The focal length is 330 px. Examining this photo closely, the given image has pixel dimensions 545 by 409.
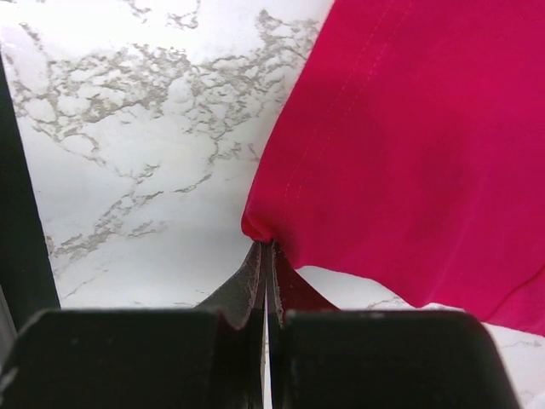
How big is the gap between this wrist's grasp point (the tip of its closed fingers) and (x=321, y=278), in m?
0.040

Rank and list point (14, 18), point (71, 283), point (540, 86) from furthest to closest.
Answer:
point (71, 283), point (540, 86), point (14, 18)

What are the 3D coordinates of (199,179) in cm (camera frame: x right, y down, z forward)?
(-2.9, -1.1, 13.6)

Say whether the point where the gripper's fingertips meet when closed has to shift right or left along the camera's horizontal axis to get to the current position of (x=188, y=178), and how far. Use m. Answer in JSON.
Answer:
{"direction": "left", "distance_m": 0.032}

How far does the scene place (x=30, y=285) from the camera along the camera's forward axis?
0.518ft

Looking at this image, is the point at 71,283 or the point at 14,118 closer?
the point at 14,118

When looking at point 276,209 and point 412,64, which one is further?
point 276,209

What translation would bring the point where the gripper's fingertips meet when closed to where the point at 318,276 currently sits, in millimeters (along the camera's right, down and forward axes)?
(26, 16, 22)

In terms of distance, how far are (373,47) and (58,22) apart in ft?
0.335

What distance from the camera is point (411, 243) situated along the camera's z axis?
6.30 inches

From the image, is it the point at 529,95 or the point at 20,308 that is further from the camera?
the point at 20,308

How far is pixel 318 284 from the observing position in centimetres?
17.5

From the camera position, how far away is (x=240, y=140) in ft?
0.423

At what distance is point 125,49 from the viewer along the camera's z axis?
0.355ft

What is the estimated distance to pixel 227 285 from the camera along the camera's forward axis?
3.81 inches

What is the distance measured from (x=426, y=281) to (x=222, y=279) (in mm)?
105

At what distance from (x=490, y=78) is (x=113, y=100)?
136mm

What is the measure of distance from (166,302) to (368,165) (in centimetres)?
12.1

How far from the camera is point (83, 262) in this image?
0.503 feet

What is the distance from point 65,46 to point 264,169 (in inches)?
3.13

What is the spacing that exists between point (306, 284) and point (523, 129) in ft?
0.366

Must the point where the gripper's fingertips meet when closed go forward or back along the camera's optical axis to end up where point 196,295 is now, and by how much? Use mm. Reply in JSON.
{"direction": "forward", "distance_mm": 23}

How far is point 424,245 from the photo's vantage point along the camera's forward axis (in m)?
0.161

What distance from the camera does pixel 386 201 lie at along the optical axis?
5.77 inches

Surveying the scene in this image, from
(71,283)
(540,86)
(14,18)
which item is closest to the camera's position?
(14,18)

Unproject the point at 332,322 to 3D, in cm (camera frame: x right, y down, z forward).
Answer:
(0.6, 1.2, 3.3)

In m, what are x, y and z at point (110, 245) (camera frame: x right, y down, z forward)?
(-0.073, 0.018, 0.150)
